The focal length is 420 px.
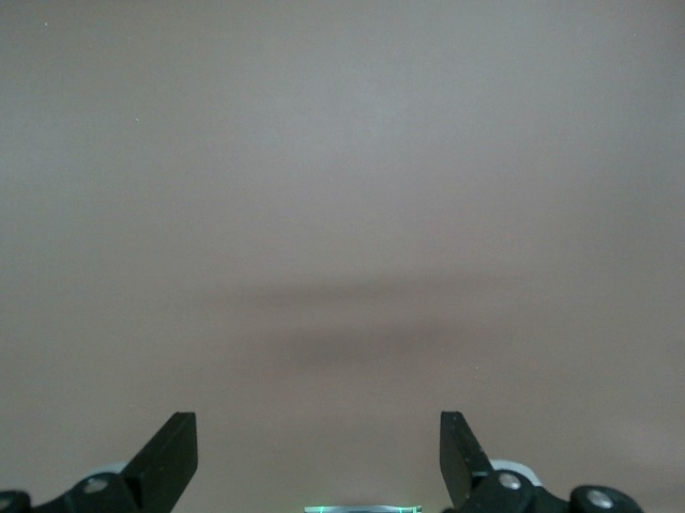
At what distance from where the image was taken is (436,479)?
26.37 inches

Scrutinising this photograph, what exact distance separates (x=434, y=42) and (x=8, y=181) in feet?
2.109

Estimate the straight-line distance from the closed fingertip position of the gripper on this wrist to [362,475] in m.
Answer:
0.586

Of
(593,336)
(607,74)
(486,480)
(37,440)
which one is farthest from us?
(37,440)

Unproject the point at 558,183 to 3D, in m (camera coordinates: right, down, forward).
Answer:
(0.298, -0.110, 0.579)

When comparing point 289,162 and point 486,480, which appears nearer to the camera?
point 486,480

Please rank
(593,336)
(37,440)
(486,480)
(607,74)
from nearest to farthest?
1. (486,480)
2. (607,74)
3. (593,336)
4. (37,440)

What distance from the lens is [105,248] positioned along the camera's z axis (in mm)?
620

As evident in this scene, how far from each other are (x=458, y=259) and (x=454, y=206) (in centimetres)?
7.6

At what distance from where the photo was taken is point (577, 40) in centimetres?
54.5

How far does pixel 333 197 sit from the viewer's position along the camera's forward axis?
1.950 feet

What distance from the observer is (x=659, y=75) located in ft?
1.804

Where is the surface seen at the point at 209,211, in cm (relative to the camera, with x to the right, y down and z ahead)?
(-19.9, -7.3, 60.5)

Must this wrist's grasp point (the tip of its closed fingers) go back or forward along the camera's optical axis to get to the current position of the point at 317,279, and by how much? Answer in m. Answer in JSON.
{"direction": "forward", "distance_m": 0.452}

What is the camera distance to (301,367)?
0.643 meters

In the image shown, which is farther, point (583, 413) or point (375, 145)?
point (583, 413)

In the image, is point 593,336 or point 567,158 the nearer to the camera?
point 567,158

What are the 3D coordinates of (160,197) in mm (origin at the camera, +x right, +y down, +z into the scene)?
(-271, -94, 604)

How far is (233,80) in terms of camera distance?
0.570 metres

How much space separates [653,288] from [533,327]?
0.591 ft

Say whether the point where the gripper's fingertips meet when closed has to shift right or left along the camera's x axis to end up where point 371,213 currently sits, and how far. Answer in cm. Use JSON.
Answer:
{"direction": "right", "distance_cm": 4.8}

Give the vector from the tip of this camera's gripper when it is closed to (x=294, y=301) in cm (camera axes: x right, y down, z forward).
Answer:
(-6.6, -0.1, 46.0)

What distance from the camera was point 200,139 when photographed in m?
0.586

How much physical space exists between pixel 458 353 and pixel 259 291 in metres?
0.316

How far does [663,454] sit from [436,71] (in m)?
0.683

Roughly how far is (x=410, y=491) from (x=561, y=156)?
56.7cm

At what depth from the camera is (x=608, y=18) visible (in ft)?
1.770
